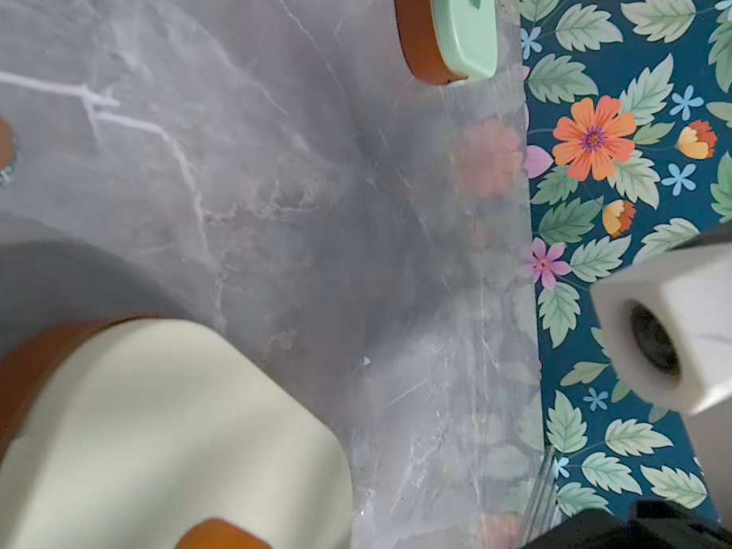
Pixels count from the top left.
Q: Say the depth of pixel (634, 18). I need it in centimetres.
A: Depth: 63.0 centimetres.
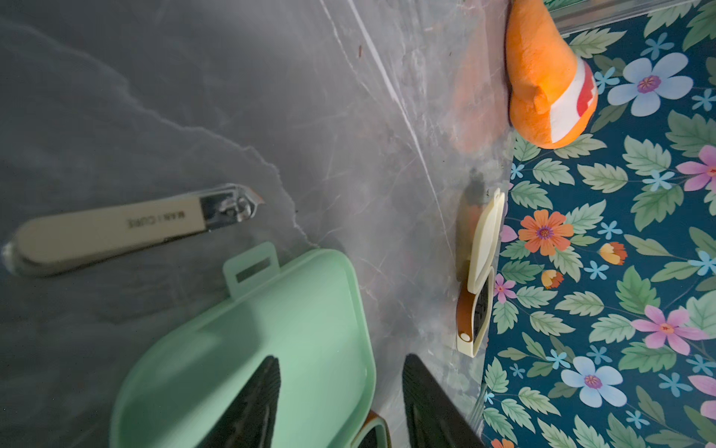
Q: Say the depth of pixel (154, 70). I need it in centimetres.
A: Depth: 7.1 centimetres.
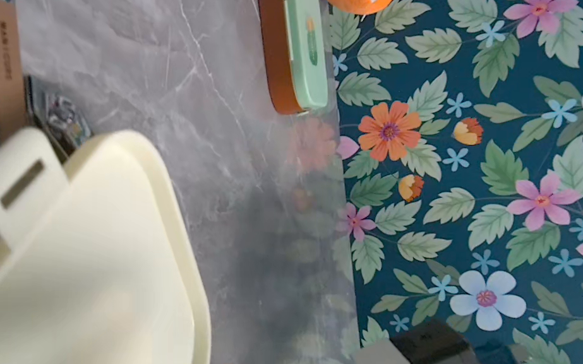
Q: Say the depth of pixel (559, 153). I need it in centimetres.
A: Depth: 72.8 centimetres.
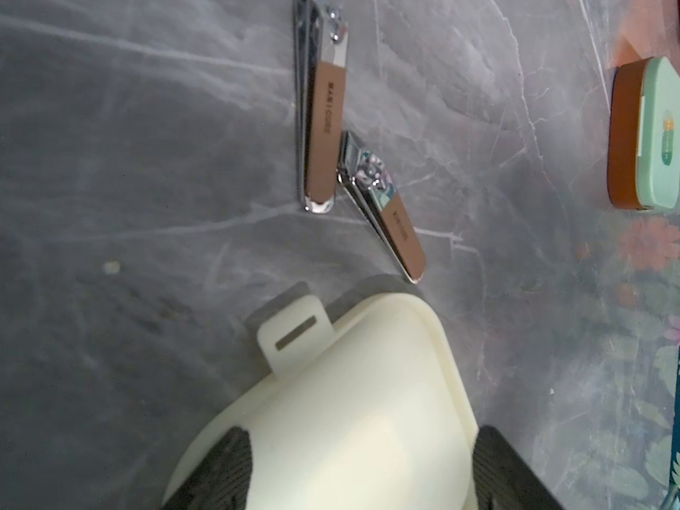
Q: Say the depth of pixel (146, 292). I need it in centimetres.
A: Depth: 8.9 centimetres.
